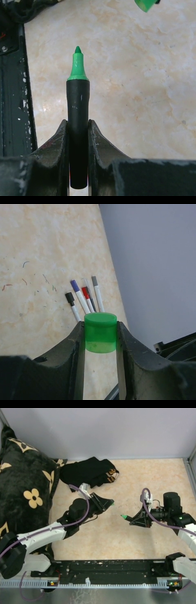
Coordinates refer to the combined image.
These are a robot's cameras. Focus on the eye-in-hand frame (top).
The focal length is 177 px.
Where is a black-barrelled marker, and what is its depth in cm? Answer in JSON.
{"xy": [78, 122], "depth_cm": 11.7}
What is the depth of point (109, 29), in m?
0.406
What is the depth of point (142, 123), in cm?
30.7
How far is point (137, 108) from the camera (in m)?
0.320
